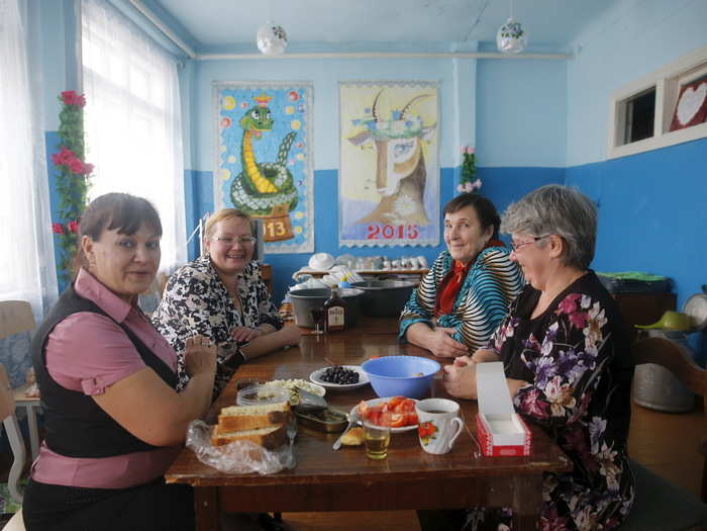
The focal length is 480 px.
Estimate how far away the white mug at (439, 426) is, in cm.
97.9
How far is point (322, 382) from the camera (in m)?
1.387
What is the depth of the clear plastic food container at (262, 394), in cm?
125.6
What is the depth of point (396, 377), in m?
1.326
